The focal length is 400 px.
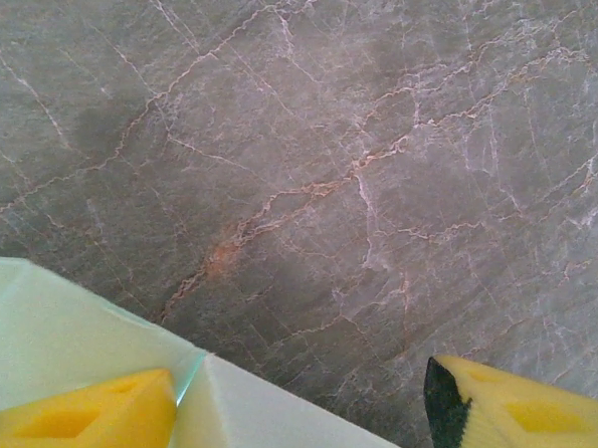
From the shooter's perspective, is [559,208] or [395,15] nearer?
[395,15]

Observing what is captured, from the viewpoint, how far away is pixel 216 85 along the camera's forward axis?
0.429ft

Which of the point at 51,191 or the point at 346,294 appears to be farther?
the point at 346,294

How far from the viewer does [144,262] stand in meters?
0.134

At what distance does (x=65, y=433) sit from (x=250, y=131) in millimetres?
101

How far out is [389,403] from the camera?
191mm

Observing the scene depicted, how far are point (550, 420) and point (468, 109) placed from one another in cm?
13.7

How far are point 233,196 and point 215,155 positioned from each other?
1.6 cm

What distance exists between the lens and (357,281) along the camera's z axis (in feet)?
0.553

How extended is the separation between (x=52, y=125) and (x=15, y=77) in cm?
1.5

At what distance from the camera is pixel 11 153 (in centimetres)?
11.3

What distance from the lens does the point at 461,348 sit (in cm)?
20.2

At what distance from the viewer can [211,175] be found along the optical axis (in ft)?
0.447

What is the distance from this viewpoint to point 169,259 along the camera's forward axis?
0.137 m

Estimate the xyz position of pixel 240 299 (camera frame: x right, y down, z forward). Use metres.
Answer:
(-0.022, 0.029, 0.150)

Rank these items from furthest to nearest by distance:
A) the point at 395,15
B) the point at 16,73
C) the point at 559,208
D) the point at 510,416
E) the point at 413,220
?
the point at 559,208
the point at 413,220
the point at 395,15
the point at 16,73
the point at 510,416

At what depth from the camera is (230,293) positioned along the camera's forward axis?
0.148 meters

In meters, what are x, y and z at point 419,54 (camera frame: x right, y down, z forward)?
(0.048, -0.067, 0.157)

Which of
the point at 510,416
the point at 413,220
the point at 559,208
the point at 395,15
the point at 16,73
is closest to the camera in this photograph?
the point at 510,416

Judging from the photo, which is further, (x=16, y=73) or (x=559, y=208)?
(x=559, y=208)

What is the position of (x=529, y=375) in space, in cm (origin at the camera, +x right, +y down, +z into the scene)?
(13.4, 8.8, 22.8)

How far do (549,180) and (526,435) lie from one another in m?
0.176

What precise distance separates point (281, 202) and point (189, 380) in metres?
0.072
